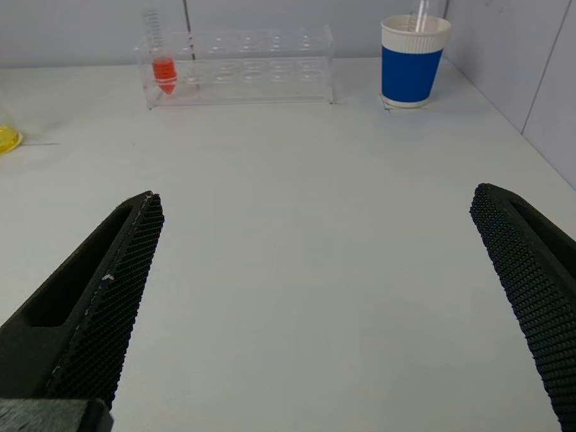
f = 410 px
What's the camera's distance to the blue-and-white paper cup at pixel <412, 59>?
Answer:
Estimated at 18.1 inches.
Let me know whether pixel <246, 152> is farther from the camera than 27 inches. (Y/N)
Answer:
N.
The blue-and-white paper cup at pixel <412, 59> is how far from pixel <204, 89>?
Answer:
Approximately 10.1 inches.
